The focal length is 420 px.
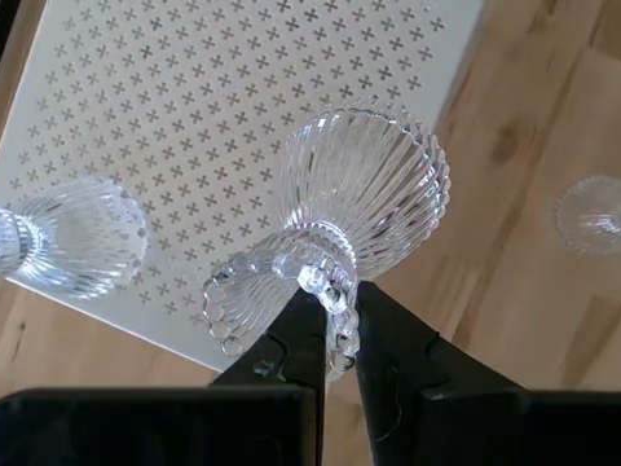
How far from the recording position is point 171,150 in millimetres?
230

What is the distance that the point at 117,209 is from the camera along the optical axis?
225mm

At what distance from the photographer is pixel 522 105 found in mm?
366

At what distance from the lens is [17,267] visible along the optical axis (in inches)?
6.42

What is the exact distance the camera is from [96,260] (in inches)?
8.32

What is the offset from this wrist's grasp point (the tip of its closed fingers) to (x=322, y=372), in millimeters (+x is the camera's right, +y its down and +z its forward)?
(-5, 2, -44)

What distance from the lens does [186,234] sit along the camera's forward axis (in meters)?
0.230

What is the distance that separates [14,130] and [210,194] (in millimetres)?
122

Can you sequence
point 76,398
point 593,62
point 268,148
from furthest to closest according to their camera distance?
1. point 593,62
2. point 268,148
3. point 76,398

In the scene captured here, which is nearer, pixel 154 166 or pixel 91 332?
pixel 154 166

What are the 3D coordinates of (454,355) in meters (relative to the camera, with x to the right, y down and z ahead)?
(0.023, 0.020, 0.069)

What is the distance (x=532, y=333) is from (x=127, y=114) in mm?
364

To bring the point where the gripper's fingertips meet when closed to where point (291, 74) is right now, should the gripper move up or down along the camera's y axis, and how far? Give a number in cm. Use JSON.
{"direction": "up", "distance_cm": 10.5}

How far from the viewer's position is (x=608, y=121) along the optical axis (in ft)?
1.188

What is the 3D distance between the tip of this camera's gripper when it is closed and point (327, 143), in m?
0.062

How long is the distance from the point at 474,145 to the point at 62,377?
0.445 meters

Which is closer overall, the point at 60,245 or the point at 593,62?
the point at 60,245

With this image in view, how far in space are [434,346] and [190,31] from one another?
0.725ft

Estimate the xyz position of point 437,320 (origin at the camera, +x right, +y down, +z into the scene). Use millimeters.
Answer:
(114, 78, 376)

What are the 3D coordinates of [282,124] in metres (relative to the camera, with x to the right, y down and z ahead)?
(-0.015, -0.058, 0.226)

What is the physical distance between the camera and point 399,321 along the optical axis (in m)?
0.081

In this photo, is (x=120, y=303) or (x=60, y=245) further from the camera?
(x=120, y=303)

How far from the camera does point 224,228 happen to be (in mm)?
229

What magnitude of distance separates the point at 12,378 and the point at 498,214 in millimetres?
490

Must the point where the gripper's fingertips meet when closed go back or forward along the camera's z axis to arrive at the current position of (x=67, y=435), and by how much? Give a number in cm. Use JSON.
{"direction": "back", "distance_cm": 7.4}

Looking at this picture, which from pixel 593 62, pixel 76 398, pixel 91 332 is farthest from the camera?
pixel 91 332

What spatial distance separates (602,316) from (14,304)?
0.547 meters
